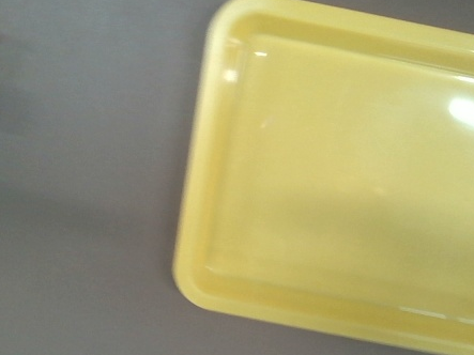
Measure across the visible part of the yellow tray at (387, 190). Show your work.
Real span ≈ 26.7 cm
Opposite edges: (357, 337), (418, 24)
Span in the image = √((418 - 357)² + (337 - 24)²) = 319 px
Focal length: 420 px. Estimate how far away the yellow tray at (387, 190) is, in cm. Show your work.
Depth = focal length · real span / span in the image = 420 · 26.7 / 319 = 35.2 cm
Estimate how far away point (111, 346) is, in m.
0.42
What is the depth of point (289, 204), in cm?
37.5
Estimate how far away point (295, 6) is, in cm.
31.3
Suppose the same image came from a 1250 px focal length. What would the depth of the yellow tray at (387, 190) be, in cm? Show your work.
Depth = focal length · real span / span in the image = 1250 · 26.7 / 319 = 104.6 cm
